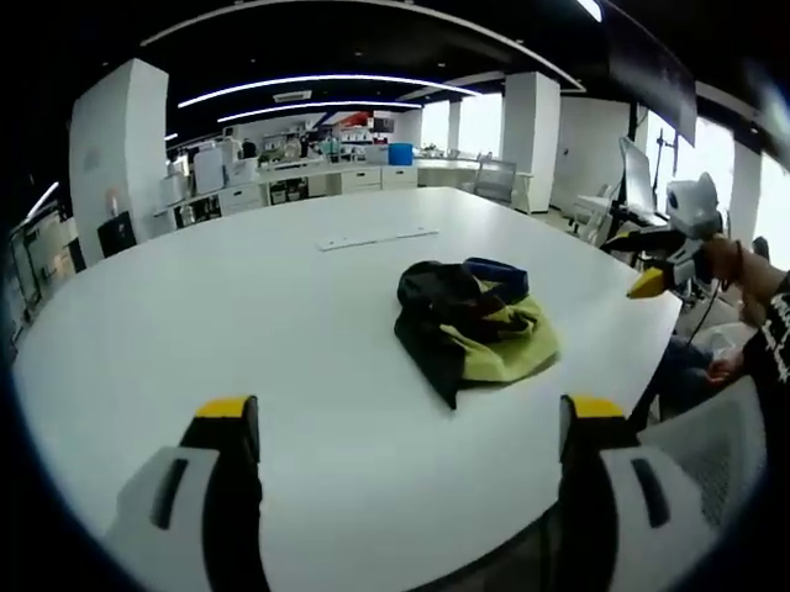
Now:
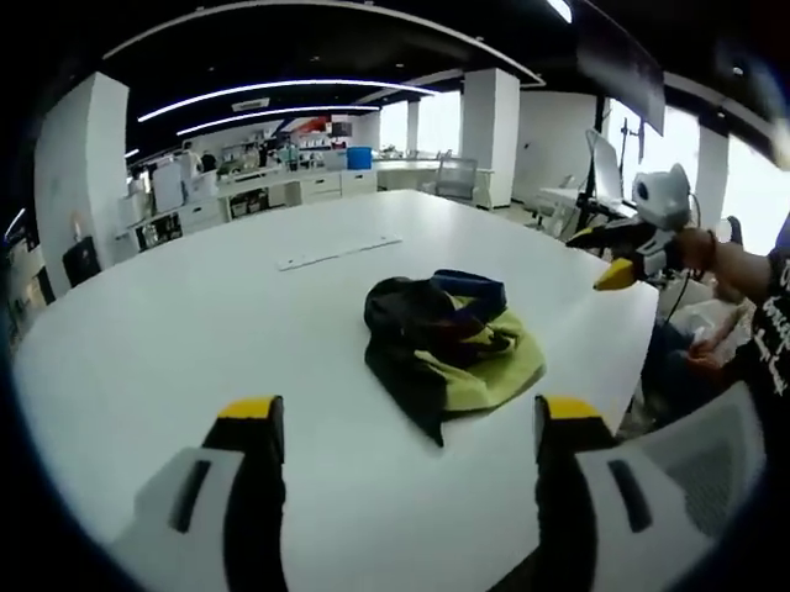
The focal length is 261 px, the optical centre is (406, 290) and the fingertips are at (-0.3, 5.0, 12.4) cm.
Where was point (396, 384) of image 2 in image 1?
[421, 353]
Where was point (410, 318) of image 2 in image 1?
[440, 296]
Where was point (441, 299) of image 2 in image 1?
[469, 282]
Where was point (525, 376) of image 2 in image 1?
[540, 358]
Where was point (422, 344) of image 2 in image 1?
[448, 319]
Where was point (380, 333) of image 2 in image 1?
[411, 307]
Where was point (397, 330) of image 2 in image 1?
[427, 305]
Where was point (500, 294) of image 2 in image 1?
[523, 281]
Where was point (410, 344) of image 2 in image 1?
[437, 318]
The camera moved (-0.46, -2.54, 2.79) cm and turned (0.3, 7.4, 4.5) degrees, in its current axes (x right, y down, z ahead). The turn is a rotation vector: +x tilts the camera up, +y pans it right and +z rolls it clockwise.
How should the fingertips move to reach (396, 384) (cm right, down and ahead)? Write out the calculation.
In image 1: (421, 353)
Lens distortion: too large to triangulate
Depth ~ 25.8 cm
Right of the camera ~ -1.0 cm
Down from the camera ~ 9.7 cm
From the fingertips = (right, down, depth) - fingertips = (-1.0, 9.7, 25.8) - (-0.3, 5.0, 12.4) = (-0.7, 4.7, 13.4) cm
Would closing now pinch that exact spot? no
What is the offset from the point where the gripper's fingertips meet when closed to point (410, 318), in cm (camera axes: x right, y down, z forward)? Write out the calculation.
In image 1: (440, 296)
Lens distortion: small
Corrected for the turn = (440, 296) rotated by (-0.3, -7.4, -4.5) degrees = (407, 296)
Shift in y = 296 - 318 = -22 px
Pixels from centre = 296 - 290 = 6 px
Depth = (focal length * move down - pixels from centre * move ahead) / shift = (261 * (-2.54) - 6 * 2.79) / (-22) = (-662.94 - 16.74) / (-22) = -679.68 / (-22) = 30.9 cm
Right of the camera = (x - centre x) * depth / focal length = (410 - 406) * 30.9 / 261 = 0.5 cm
Down from the camera = (y - centre y) * depth / focal length = (318 - 290) * 30.9 / 261 = 3.3 cm
From the fingertips = (right, down, depth) - fingertips = (0.5, 3.3, 30.9) - (-0.3, 5.0, 12.4) = (0.8, -1.7, 18.5) cm
Would closing now pinch that exact spot? no
